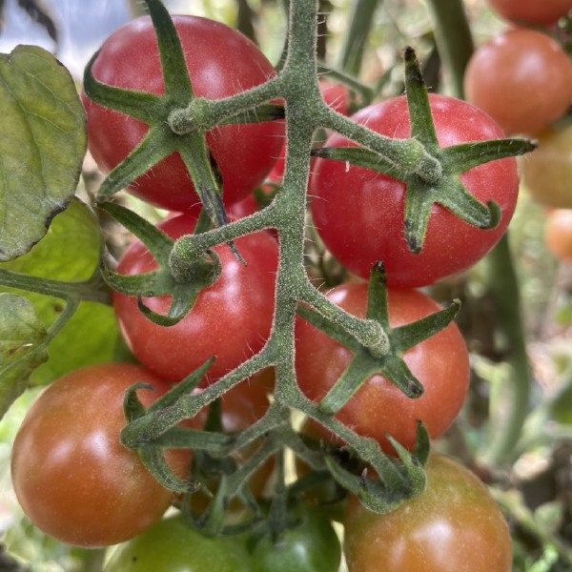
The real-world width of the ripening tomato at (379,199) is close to 29mm.
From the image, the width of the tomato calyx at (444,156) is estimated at 25mm.
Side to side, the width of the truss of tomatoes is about 76mm.
